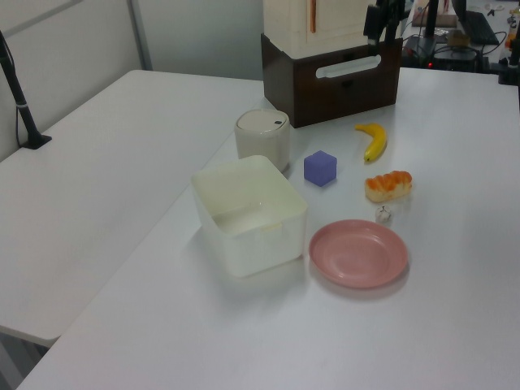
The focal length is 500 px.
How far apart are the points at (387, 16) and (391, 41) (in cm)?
10.3
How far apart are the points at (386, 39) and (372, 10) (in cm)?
14.4
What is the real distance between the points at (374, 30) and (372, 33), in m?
0.007
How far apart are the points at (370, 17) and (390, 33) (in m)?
0.126
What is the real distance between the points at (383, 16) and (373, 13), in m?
0.041
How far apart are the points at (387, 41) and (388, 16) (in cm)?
10.1
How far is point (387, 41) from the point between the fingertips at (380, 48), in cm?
4.3
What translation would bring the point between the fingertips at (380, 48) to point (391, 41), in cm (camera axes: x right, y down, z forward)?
2.9, -2.3, 2.3
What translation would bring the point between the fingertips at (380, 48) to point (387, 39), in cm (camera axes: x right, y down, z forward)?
2.1, -2.8, 2.7
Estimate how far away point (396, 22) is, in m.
1.070
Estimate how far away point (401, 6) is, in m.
1.066
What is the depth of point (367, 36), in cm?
100.4
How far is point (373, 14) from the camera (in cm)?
98.0
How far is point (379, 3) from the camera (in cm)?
99.5
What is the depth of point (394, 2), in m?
1.025
